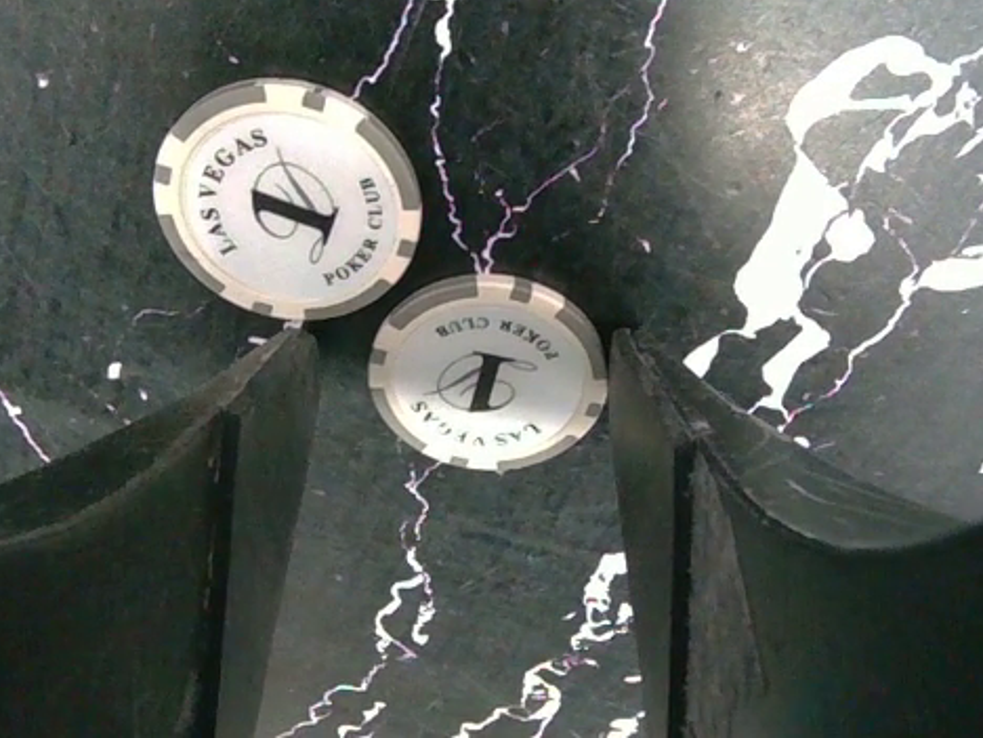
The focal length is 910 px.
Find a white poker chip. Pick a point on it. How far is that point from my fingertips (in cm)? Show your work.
Where the fingertips would meet: at (457, 350), depth ≈ 14.9 cm
White poker chip: at (284, 186), depth ≈ 13.5 cm
Ahead = object depth − fingertip depth = 13.5 − 14.9 = -1.4 cm
Right of the fingertips ≈ -2.5 cm
Down from the fingertips ≈ -2.6 cm
Straight-line distance = √(ahead² + right² + down²) = √((-1.4)² + (-2.5)² + (-2.6)²) = 3.9 cm
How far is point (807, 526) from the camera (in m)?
0.07
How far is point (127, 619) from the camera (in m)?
0.07
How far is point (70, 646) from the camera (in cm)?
6.5
